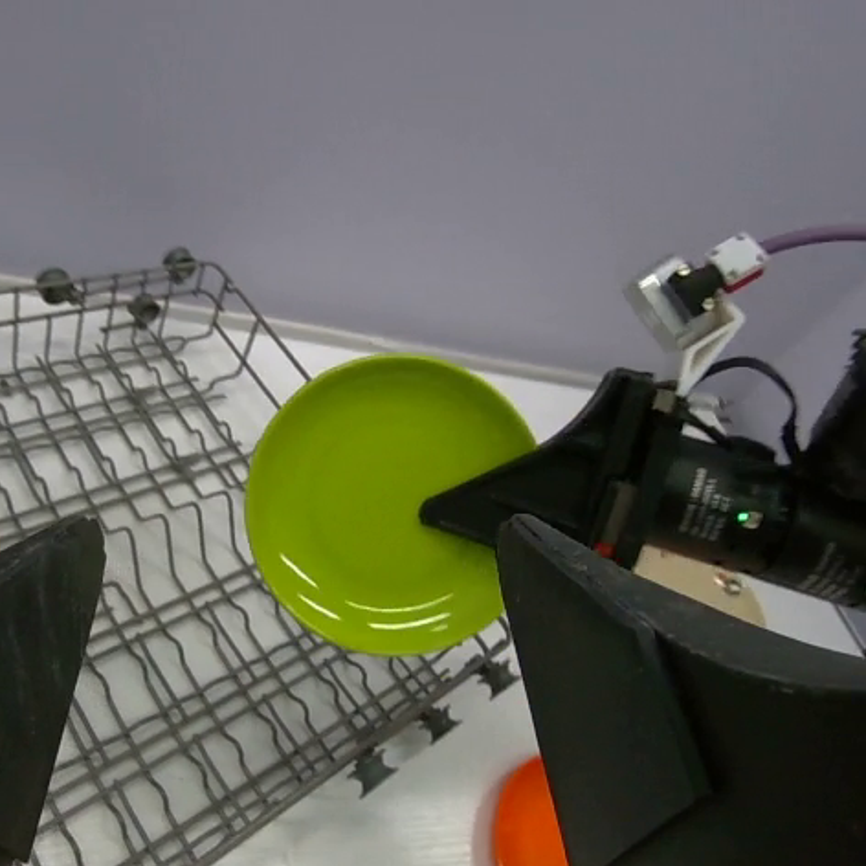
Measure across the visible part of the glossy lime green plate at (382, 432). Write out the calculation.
Physical span ≈ 14.4 cm
Edge pixels: (354, 647), (412, 356)
Span in the image = √((412 − 354)² + (647 − 356)²) = 297 px
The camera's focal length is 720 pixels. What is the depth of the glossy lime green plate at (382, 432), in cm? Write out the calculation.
Distance = focal length × physical span ÷ span in the image = 720 × 14.4 ÷ 297 = 34.9 cm
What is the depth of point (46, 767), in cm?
12.1
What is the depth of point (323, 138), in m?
0.648
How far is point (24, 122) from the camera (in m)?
0.605
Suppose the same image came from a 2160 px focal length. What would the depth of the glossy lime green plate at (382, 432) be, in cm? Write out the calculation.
Distance = focal length × physical span ÷ span in the image = 2160 × 14.4 ÷ 297 = 104.7 cm
